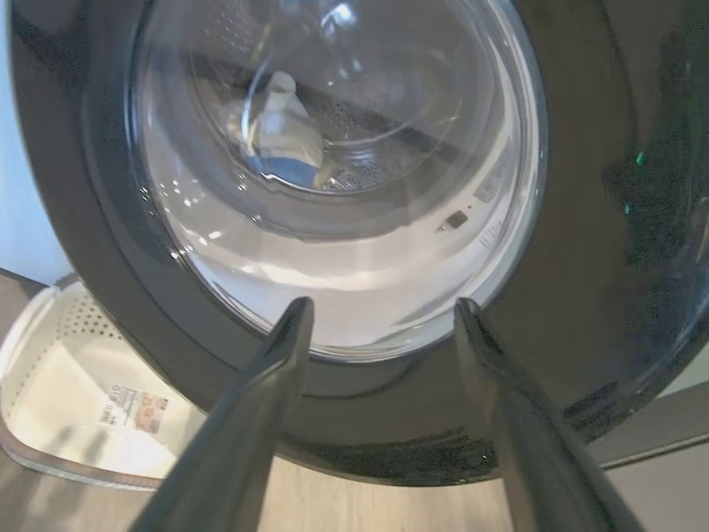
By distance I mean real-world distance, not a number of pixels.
how far between the spot at pixel (163,112) and the spot at pixel (85,439)
Tell me briefly.
It comes to 42.6 centimeters.
Of the two, the spot at pixel (160,453) and the spot at pixel (163,112), which is closest to the camera? Tell me briefly.
I'd say the spot at pixel (163,112).
is the camera less than 60 centimeters away from the spot at pixel (165,72)
Yes or no?
Yes
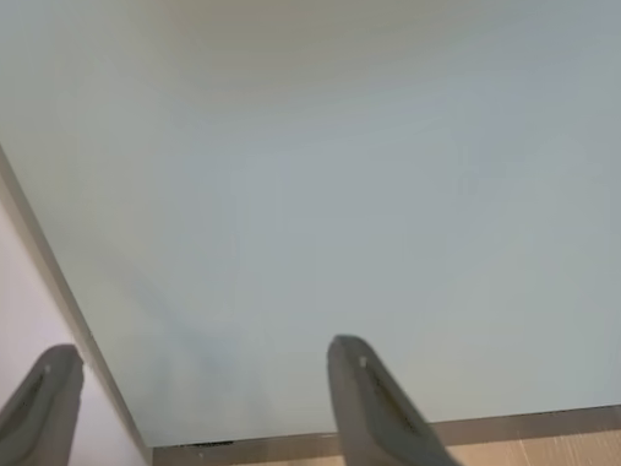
how far between the spot at pixel (121,253) and the cabinet at (406,87)
Tell me briefly.
It comes to 13.8 centimeters.
Of the two, the spot at pixel (441,81) and the spot at pixel (599,225), which is closest to the camera? Tell me briefly.
I'd say the spot at pixel (441,81).
is the camera less than 50 centimeters away from the cabinet at (406,87)
Yes or no?
Yes
